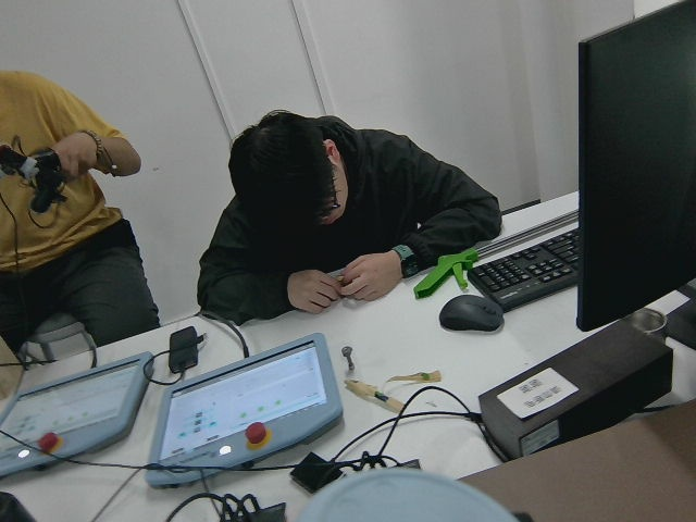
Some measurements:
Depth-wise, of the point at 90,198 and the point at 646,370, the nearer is the point at 646,370.
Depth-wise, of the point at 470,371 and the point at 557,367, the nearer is the point at 557,367.
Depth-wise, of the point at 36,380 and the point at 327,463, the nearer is the point at 327,463.
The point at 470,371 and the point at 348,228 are 47.8 centimeters apart.
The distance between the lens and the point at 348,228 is 112.9 centimeters.
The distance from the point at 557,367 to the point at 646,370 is 9.8 centimeters.
